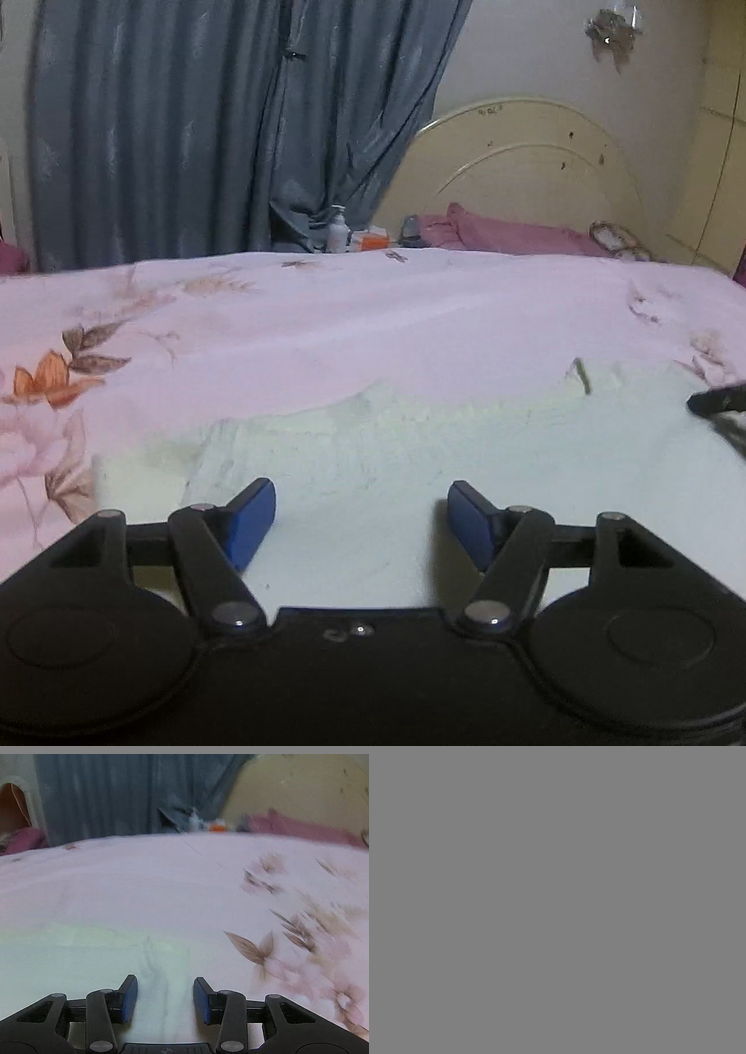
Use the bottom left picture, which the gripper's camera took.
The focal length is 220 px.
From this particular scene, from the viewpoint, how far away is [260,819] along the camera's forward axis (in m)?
1.302

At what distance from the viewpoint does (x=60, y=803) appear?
3.848ft

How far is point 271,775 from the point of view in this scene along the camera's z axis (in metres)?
1.159

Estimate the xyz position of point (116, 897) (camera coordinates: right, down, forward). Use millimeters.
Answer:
(-74, -7, 236)

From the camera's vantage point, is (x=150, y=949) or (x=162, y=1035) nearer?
(x=162, y=1035)

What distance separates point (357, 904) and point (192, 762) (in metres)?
1.228

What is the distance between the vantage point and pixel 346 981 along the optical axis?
0.518 ft

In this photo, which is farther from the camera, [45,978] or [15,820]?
[15,820]

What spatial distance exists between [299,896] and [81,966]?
25.2cm

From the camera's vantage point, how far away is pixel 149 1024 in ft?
0.438

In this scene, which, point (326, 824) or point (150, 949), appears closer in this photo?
point (150, 949)

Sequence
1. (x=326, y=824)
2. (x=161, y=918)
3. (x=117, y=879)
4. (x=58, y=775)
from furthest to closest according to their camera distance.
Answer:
(x=326, y=824) → (x=58, y=775) → (x=117, y=879) → (x=161, y=918)

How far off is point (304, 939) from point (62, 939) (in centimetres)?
23.8

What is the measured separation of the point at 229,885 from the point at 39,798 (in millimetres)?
1529

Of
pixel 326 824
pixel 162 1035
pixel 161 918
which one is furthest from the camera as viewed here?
pixel 326 824

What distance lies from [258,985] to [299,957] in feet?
0.176

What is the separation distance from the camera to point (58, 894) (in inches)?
9.48

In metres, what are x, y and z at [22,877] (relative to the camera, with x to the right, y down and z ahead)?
(-0.248, -0.049, 0.275)

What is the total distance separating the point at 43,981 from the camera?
0.492 feet

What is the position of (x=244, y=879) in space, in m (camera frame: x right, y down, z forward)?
(0.076, -0.033, 0.273)

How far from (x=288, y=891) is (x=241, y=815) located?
1.246 metres

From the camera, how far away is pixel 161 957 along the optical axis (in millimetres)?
178

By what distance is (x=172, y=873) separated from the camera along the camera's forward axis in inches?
10.81
